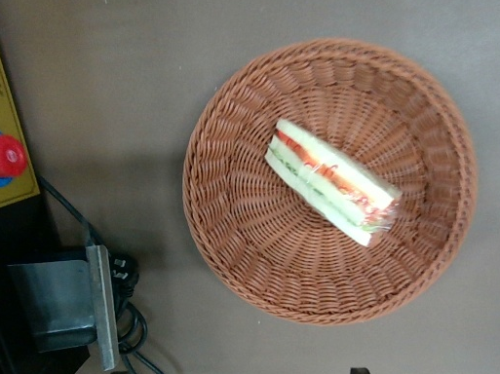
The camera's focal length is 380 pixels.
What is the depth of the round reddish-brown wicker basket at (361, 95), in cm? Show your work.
True size: about 29.0 cm
Opposite edges: (183, 182), (476, 182)
Size in the image = 476 - 183 = 293 px
Distance from the camera = focal length * true size / size in the image = 380 * 29.0 / 293 = 37.6 cm
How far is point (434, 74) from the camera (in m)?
0.39
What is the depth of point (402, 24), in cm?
37.7
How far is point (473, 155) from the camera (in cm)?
35.8
